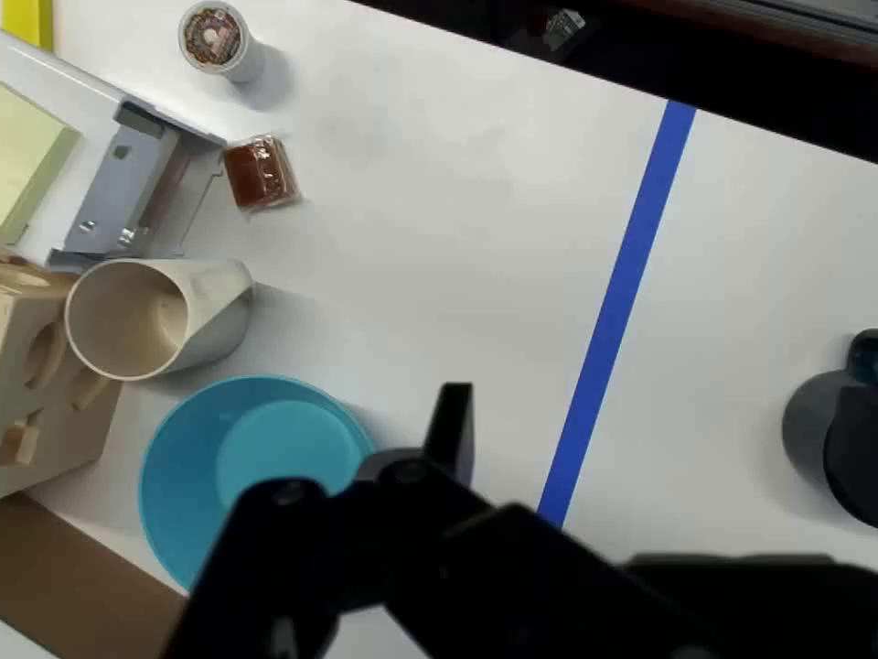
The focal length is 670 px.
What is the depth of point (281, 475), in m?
0.55
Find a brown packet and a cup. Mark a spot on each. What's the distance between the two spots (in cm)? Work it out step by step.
Brown packet: at (259, 172), depth: about 53.7 cm
Cup: at (808, 425), depth: about 48.6 cm
Difference in the image plane: about 46.0 cm
Depth difference = 53.7 - 48.6 = 5.1 cm
Distance = sqrt(difference in the image plane^2 + depth difference^2) = sqrt(46.0^2 + 5.1^2) = 46.3 cm
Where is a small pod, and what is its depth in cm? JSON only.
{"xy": [213, 39], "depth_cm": 50.6}
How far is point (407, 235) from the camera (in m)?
0.54
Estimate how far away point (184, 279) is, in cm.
45.6
